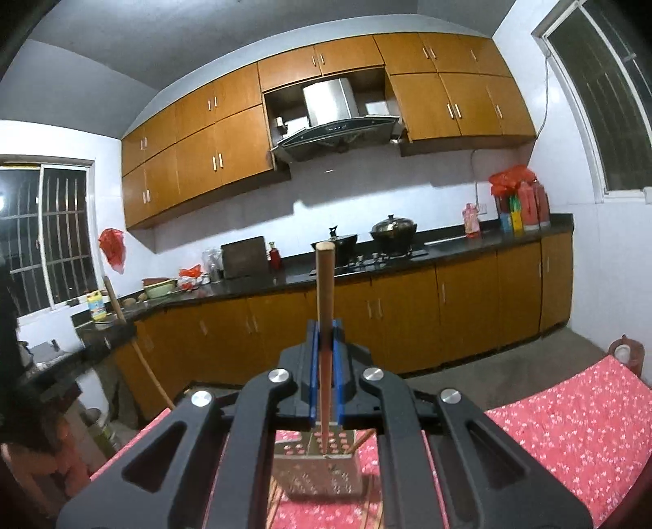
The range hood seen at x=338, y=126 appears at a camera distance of 1.4m.
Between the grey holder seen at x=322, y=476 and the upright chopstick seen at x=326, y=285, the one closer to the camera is the upright chopstick.
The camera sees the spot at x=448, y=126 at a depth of 1.3m.
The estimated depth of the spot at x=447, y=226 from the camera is 1.8m.
